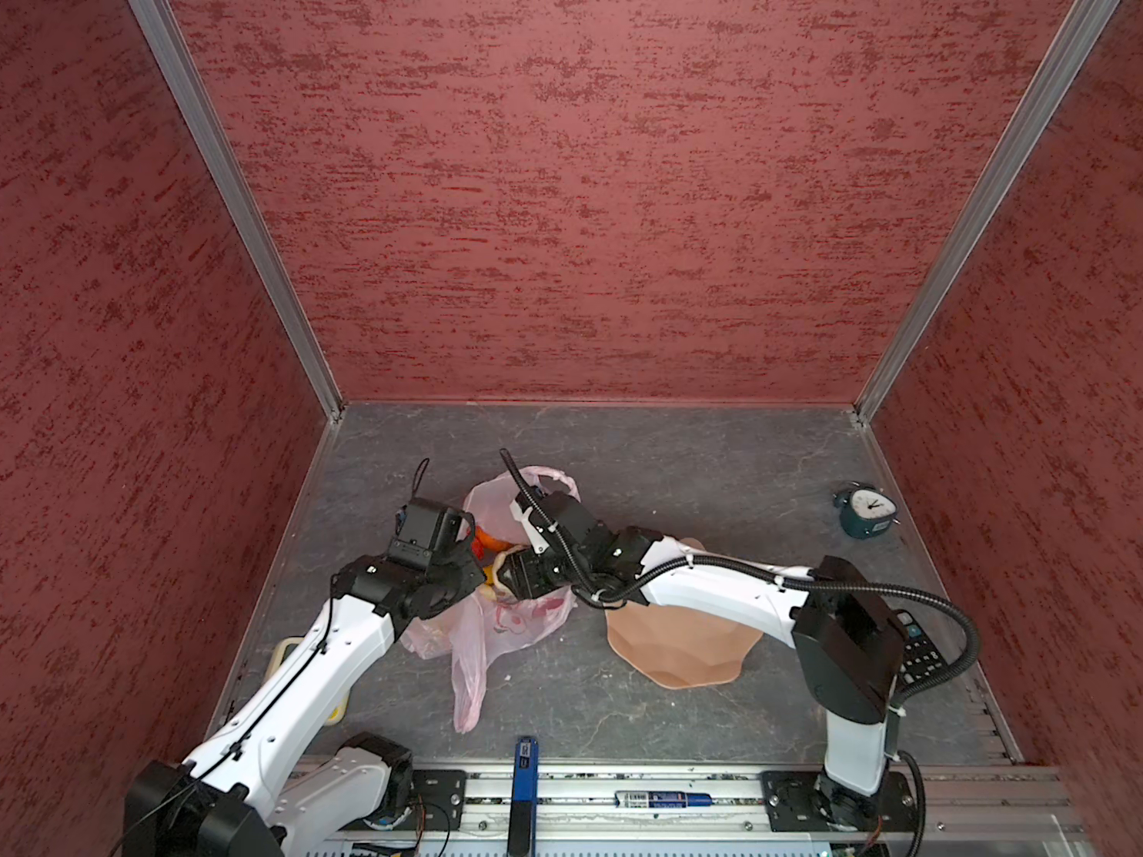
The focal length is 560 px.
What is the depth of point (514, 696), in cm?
85.1
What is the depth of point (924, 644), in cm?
88.9
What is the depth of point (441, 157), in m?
0.857
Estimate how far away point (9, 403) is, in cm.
55.4
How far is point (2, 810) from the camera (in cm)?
54.9
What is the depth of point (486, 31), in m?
0.734
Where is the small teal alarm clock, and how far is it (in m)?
(867, 511), 1.018 m
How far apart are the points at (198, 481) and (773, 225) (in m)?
1.003
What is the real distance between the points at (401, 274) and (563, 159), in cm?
36.4
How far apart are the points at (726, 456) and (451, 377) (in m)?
0.616
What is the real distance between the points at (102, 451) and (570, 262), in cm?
73.1
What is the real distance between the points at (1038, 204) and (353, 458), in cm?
124.5
